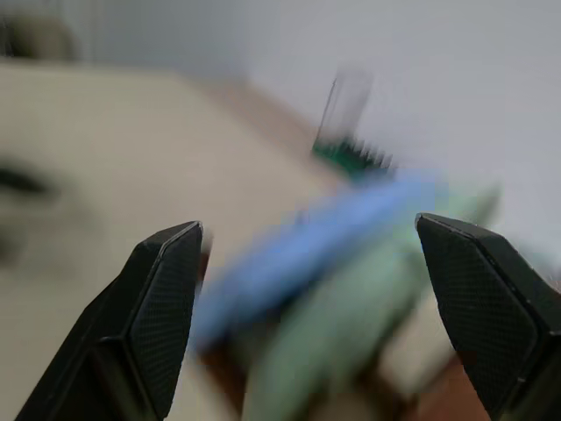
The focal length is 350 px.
Question: Does the gap between the lens and the point at x=162, y=338 exceed 20 cm? (Y/N)
Answer: N

Question: Let me know the depth of the point at x=344, y=170. Use centimeters.
Answer: Roughly 62.2 cm

Question: distance camera the point at x=488, y=270
Use centimeters.
Answer: Roughly 6.9 cm

